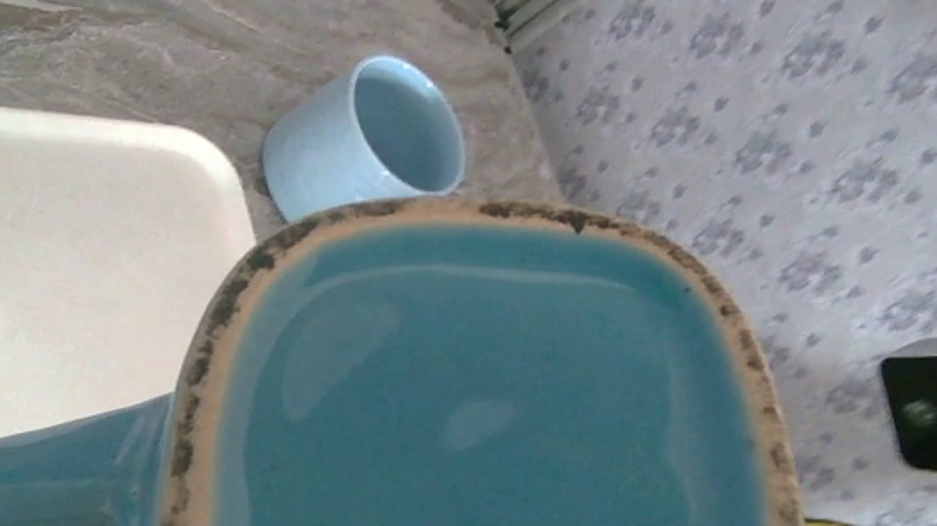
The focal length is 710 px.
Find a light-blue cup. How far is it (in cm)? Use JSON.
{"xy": [357, 145], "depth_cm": 38.3}
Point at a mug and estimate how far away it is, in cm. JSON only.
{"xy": [455, 496], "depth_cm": 5.3}
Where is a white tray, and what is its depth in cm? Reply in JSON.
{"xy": [42, 254], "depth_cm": 32.9}
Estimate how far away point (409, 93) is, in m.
0.44
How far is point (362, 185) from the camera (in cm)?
39.6
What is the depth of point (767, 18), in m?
0.61
